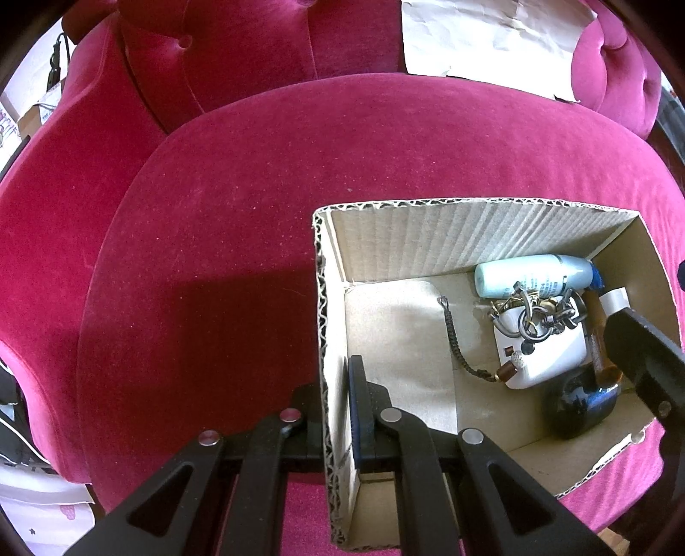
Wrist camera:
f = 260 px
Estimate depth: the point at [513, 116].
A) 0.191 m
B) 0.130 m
A
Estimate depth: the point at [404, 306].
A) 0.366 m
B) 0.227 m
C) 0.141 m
C
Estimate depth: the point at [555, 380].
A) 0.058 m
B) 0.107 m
B
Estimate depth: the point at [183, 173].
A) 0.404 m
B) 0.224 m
B
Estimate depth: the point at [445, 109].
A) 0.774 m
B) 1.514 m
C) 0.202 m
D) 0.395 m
C
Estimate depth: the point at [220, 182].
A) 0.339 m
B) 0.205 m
B
